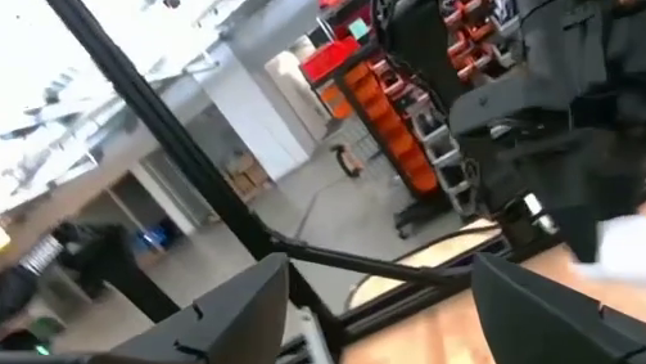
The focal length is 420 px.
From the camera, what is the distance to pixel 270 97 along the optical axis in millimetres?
5462

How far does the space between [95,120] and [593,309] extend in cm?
555.5

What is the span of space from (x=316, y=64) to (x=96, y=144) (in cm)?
363.0

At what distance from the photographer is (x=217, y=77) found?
542.4 cm

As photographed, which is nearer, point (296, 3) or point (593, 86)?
point (593, 86)

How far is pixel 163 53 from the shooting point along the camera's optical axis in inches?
187.65

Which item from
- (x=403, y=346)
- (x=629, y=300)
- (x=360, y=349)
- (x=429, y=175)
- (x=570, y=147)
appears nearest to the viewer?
(x=570, y=147)

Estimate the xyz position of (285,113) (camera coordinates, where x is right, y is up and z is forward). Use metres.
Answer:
(-0.485, 0.894, 5.543)

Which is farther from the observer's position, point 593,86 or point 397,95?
point 397,95

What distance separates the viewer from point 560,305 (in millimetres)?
71

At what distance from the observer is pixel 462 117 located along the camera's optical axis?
245 mm

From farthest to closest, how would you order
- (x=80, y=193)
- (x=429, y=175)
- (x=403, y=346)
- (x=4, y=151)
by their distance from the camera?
(x=80, y=193), (x=4, y=151), (x=429, y=175), (x=403, y=346)

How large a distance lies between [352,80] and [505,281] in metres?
2.591

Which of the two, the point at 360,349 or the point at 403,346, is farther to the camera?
the point at 360,349

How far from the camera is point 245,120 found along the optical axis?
18.208 ft

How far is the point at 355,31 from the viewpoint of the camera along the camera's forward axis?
2299 millimetres

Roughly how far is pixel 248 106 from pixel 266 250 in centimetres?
503.7

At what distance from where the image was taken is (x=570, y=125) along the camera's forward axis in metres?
0.217

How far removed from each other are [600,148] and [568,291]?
0.196 meters

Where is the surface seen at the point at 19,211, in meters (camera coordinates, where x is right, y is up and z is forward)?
(-3.583, -0.353, 4.988)

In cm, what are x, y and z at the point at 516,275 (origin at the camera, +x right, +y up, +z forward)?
(4.1, -2.0, 8.5)

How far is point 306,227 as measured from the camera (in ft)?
14.442

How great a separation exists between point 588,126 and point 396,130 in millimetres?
2454
